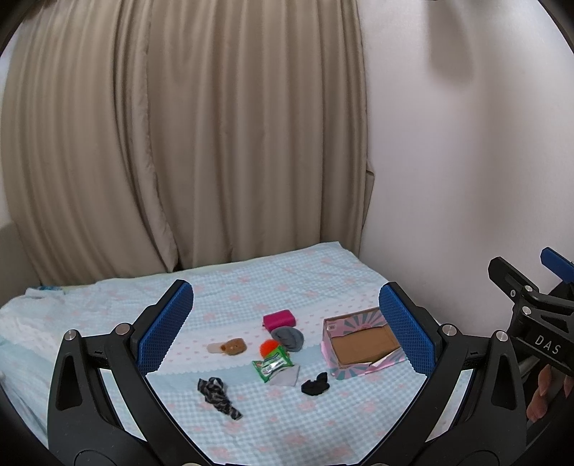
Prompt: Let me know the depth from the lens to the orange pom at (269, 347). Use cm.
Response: I'd estimate 60.4 cm.

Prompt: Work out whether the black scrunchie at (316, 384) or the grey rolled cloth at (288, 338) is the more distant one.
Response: The grey rolled cloth is more distant.

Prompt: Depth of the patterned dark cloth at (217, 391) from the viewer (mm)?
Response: The depth is 454 mm.

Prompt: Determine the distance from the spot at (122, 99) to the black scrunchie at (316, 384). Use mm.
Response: I'd say 1374 mm.

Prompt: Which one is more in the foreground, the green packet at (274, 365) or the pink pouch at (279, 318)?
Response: Closer: the green packet

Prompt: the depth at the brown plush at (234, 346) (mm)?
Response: It's 624 mm away.

